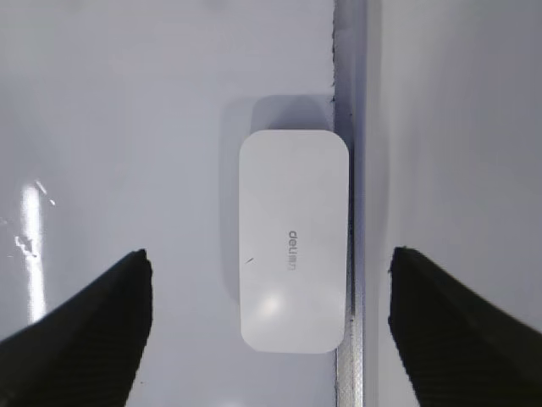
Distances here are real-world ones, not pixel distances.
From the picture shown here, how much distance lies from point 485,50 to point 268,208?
0.168 m

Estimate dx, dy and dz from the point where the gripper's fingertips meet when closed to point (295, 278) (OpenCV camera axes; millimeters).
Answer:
(15, 30, 134)

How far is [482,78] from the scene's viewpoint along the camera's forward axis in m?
0.264

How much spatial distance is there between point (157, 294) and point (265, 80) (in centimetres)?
16.4

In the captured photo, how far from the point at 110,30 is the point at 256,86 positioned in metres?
0.099

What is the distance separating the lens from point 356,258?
282 millimetres

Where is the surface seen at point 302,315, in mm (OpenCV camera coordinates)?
(19, 80, 261)

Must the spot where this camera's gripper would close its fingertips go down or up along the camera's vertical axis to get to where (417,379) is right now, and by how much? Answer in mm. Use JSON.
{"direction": "down", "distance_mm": 21}

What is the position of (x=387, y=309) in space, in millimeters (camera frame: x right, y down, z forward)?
(79, 84, 289)

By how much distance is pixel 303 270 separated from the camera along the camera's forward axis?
0.833 ft

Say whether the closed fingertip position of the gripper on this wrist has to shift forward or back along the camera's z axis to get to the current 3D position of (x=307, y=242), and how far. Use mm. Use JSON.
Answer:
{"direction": "forward", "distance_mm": 129}

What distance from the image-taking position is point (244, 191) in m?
0.249

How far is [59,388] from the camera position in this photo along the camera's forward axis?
0.236 feet

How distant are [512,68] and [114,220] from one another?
0.908 ft

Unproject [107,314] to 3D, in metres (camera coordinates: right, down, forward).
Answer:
(-0.036, 0.028, 0.092)

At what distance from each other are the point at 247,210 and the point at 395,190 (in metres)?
0.101

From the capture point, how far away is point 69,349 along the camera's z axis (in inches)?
2.99

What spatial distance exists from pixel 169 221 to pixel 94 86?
0.101 metres

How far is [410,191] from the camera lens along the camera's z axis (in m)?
0.277

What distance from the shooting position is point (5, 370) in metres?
0.067

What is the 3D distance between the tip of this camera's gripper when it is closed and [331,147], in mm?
136

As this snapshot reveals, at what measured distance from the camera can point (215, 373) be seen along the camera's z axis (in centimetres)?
29.7
